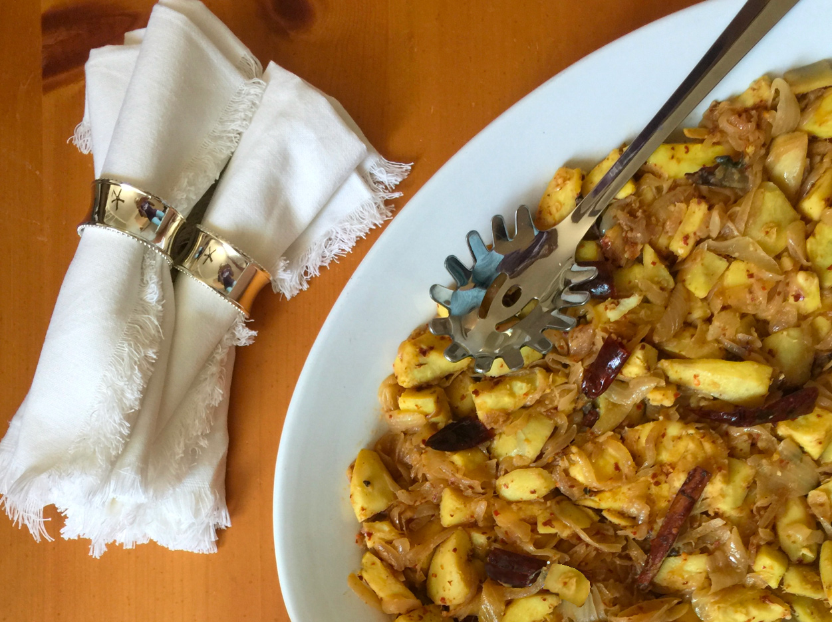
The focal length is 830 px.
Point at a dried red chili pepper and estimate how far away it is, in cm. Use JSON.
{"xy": [765, 412], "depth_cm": 35.1}
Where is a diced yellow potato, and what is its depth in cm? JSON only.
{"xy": [721, 377], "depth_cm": 35.4}
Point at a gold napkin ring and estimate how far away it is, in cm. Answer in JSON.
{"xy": [134, 215], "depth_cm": 39.9}
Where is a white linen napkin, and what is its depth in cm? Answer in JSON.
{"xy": [288, 236], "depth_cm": 42.1}
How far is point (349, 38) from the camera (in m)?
0.439
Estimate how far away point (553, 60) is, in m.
0.420
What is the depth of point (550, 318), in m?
0.371
